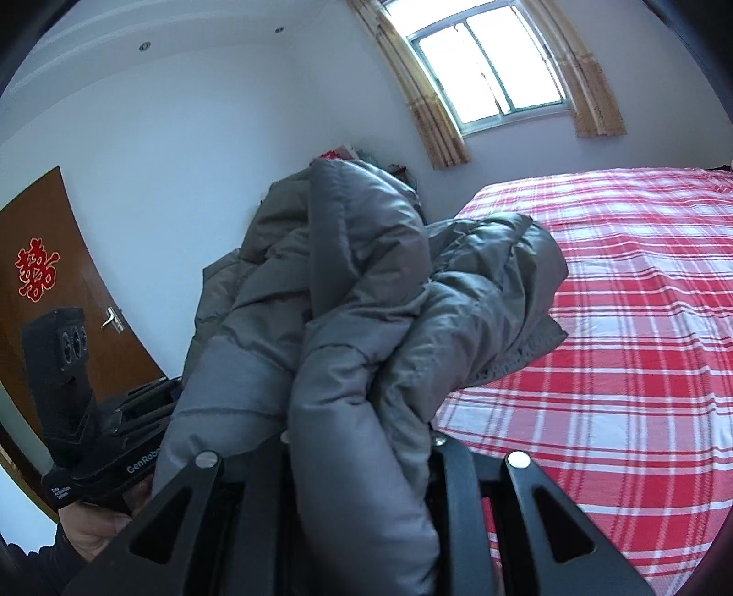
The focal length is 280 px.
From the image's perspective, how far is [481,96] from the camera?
1.475 metres

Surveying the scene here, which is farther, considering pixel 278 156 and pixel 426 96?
pixel 278 156

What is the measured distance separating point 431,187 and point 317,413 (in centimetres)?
241.7

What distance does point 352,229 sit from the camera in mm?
97

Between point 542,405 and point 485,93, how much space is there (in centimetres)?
222.6

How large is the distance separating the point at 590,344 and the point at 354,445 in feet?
1.030

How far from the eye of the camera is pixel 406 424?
3.03 inches

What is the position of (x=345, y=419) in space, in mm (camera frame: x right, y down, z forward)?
(-4, 27, 69)

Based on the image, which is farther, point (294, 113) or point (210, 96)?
point (294, 113)

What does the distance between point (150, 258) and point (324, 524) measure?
73.45 inches

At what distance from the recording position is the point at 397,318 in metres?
0.093

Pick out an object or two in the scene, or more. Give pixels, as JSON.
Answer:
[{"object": "checked bed", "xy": [642, 321]}]

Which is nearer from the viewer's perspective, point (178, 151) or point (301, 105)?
point (178, 151)

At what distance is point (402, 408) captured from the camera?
0.080m

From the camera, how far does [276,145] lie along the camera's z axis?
197.2 centimetres

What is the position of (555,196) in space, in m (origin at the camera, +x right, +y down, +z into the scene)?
(0.630, -0.373, 0.682)

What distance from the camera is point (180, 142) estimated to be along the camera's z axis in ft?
4.592

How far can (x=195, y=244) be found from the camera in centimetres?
158.4
